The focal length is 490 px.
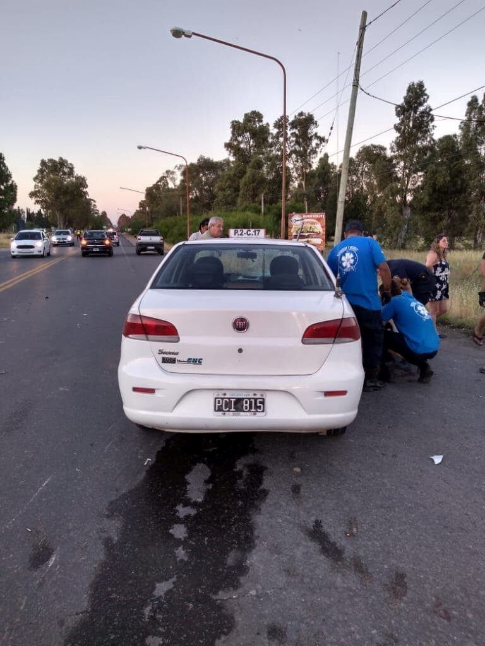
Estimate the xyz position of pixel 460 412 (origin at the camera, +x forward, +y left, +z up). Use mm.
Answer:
(4531, -2028, -839)

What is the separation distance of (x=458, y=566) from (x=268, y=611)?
1004 millimetres

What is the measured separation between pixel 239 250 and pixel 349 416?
1.71 m

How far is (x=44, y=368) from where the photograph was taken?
584 centimetres

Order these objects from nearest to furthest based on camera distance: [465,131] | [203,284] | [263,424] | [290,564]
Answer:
[290,564]
[263,424]
[203,284]
[465,131]

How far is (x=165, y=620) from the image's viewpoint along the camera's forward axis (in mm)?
2051

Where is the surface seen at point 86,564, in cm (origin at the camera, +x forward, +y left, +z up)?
(240, 77, -119)

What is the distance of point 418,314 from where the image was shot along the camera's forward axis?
17.2ft

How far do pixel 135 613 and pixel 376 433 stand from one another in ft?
8.29

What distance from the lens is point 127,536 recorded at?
262 centimetres

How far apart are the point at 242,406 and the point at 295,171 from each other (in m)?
56.9

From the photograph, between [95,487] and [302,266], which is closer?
[95,487]

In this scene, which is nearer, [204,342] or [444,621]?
[444,621]

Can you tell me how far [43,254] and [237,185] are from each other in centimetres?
3205

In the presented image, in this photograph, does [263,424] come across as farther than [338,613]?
Yes

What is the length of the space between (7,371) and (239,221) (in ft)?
110

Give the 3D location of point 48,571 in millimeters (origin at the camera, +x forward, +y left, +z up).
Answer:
(2354, 937, -1206)

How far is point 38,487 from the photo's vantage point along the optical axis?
313cm

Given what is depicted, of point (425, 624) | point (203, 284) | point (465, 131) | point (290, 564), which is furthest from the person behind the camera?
point (465, 131)

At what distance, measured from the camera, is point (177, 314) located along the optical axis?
3137mm

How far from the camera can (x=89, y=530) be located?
2.68 meters

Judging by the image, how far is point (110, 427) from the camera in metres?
4.11

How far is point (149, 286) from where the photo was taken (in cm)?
371
